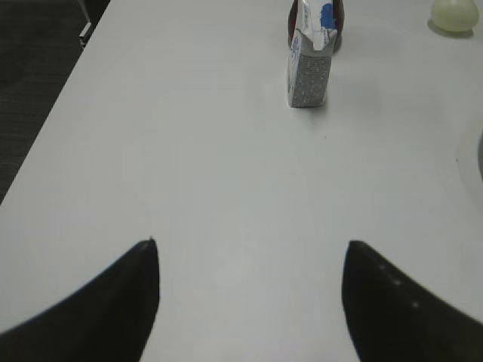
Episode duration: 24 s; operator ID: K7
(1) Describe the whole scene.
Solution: A white table fills most of the view, with a small carton-like box standing near the top and something dark red and rounded behind it. A pale yellow-green rounded object sits at the top right, and the edge of something dark green shows at the right. Two dark, blurry gripper fingers reach in from the bottom, and a dark floor is visible at the left.
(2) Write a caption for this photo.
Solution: A mostly bare white tabletop with a few objects along its far and right edges.
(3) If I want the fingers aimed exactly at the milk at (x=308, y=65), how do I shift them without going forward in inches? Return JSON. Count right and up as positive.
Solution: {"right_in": 2.4, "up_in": 1.6}
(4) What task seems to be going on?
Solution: Possibly tabletop pick-and-place; unclear
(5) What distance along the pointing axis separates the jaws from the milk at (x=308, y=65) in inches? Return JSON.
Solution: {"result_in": 11.2}
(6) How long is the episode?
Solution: 24 s
